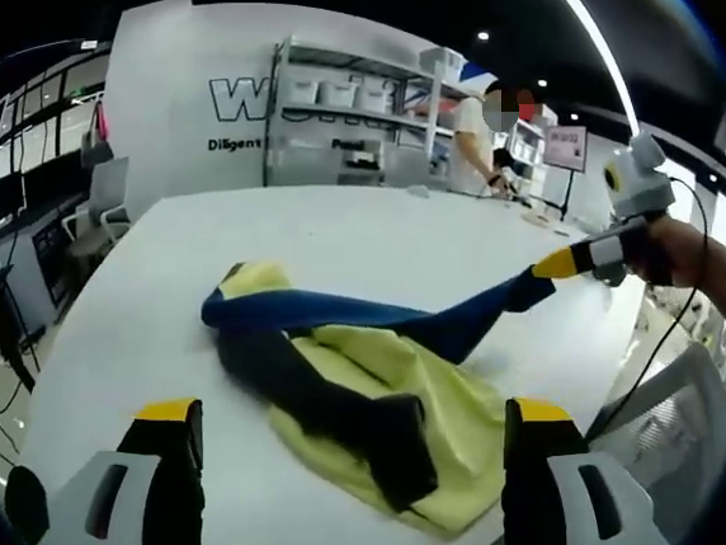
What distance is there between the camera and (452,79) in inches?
91.78

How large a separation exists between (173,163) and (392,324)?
2.663 m

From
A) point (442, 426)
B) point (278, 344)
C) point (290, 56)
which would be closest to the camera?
point (442, 426)

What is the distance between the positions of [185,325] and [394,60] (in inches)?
137.13

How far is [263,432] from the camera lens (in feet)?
0.582

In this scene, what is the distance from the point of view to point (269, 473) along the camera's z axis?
147 millimetres

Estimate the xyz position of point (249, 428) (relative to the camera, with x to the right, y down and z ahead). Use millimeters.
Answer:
(-92, 126, 178)

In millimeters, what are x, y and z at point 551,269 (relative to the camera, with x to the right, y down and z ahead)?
(174, -4, 205)

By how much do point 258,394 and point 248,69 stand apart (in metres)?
2.859

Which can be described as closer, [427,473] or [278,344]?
[427,473]

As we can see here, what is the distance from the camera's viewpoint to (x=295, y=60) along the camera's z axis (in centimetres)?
197.7

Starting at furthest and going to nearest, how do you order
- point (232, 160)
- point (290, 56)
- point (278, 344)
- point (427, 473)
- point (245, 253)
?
point (232, 160) → point (290, 56) → point (245, 253) → point (278, 344) → point (427, 473)

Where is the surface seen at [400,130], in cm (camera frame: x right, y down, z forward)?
(46.2, -172.0, 292.1)

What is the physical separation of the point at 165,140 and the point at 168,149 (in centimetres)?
9.6

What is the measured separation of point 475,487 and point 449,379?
108 millimetres

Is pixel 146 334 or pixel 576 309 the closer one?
pixel 146 334

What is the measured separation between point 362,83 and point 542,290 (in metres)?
3.148

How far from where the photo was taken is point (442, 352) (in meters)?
0.258

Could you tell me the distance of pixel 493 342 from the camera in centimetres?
31.7

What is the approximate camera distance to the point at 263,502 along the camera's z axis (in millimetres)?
125

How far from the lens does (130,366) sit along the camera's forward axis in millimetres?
194

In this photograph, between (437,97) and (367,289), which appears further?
(437,97)

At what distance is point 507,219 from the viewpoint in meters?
1.099
